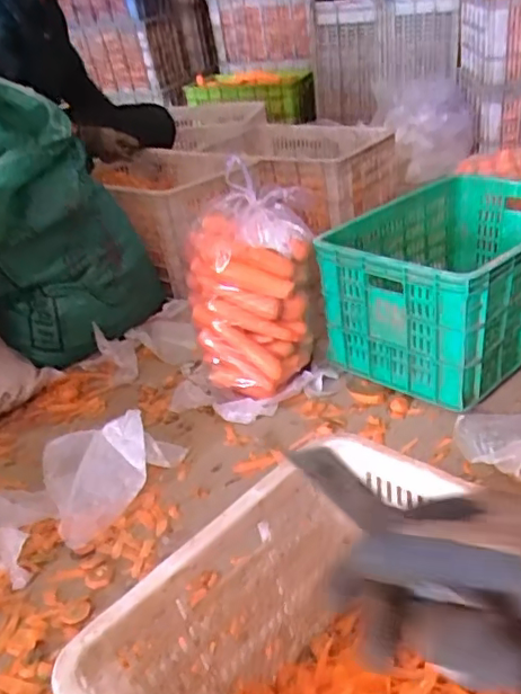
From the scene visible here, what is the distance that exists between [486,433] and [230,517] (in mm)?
611

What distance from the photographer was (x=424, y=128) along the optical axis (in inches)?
104.53

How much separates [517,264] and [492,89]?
1.476 m

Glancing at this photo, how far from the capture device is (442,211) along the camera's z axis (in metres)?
1.446

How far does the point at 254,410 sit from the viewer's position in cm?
115.8

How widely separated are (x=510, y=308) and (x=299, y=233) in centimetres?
40.2

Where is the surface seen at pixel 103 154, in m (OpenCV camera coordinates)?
(-0.402, -0.494, 1.857)

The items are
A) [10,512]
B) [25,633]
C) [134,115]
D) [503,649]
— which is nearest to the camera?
[503,649]

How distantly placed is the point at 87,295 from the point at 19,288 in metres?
0.127

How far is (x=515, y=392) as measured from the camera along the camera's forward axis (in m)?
1.117

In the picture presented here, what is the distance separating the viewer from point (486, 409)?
108.3cm

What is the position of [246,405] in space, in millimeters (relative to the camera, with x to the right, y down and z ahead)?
(-21, 110, 1156)

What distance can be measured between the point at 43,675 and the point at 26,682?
2.0cm

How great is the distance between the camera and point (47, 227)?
141.6 centimetres

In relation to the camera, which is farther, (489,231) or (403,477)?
(489,231)

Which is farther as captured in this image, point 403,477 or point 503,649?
point 403,477

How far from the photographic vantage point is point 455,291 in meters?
0.995

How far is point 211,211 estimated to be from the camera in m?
1.242

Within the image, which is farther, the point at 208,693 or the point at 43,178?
the point at 43,178

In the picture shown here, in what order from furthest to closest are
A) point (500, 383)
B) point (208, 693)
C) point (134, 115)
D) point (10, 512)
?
point (134, 115) > point (500, 383) > point (10, 512) > point (208, 693)

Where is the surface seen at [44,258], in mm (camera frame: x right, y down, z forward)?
(-410, -160, 1346)

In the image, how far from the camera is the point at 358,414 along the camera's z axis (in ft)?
3.789

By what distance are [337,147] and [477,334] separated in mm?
1391
